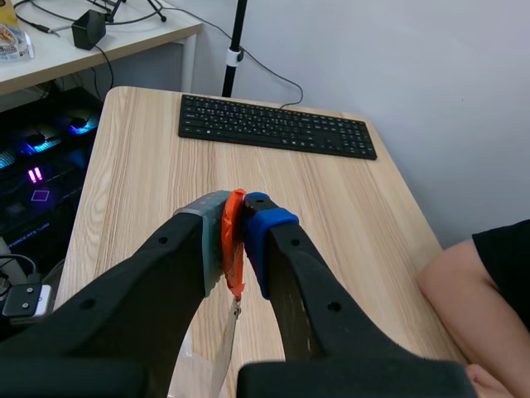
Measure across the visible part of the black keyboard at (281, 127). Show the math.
Physical size ≈ 40.5 cm
Opposite edges: (180, 115), (370, 138)
Apparent size = √((370 − 180)² + (138 − 115)²) = 191 px
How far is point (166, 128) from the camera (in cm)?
59.9
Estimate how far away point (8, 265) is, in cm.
81.3
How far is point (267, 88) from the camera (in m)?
0.908
